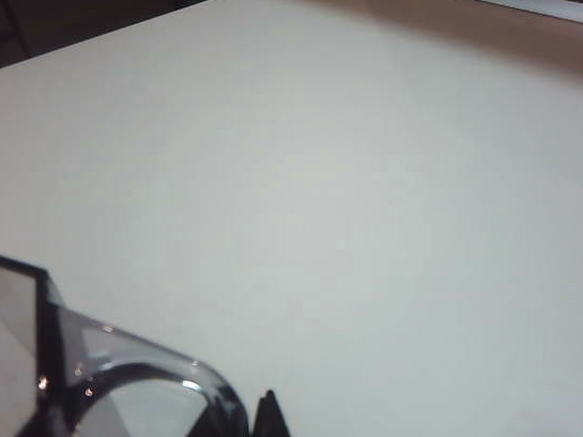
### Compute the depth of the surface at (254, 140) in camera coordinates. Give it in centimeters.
Roughly 36 cm.

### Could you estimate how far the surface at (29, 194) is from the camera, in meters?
The camera is 0.34 m from the surface at (29, 194).

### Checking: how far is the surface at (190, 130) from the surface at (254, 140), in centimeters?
It comes to 6 cm.

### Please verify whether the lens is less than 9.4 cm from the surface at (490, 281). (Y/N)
N.

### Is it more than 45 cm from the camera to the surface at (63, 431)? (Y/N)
N.

